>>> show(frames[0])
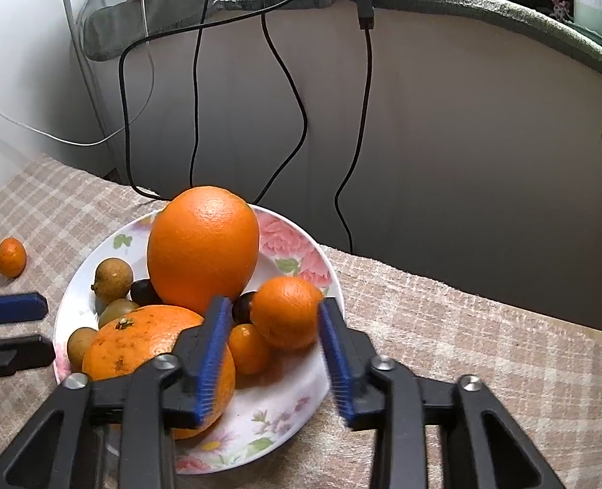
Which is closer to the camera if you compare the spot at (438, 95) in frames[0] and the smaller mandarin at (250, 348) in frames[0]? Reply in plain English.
The smaller mandarin at (250, 348) in frames[0], by the look of it.
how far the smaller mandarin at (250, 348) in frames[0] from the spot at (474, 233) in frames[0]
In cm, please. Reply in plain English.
About 28.1 cm apart.
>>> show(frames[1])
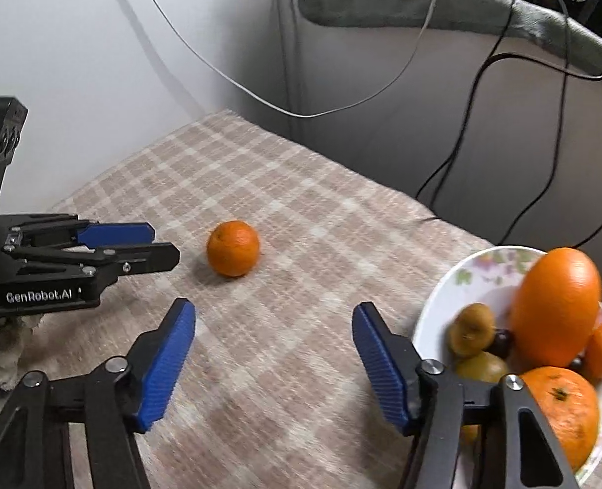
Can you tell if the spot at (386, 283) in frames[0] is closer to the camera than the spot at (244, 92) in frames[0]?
yes
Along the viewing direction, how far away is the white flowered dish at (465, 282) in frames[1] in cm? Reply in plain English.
It's about 17.0 cm away.
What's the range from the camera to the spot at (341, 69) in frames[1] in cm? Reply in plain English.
37.2 cm.
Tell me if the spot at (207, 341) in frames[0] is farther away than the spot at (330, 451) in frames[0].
no
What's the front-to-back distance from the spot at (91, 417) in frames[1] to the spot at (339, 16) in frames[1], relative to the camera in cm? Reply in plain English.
Depth difference is 26.0 cm.
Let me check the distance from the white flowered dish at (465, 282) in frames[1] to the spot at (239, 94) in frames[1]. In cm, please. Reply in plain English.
Around 40.1 cm, point to point.
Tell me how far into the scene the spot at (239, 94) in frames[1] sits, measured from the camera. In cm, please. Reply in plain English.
Approximately 41.5 cm.
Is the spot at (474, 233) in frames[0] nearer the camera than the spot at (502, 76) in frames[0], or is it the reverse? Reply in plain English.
The spot at (502, 76) in frames[0] is in front.
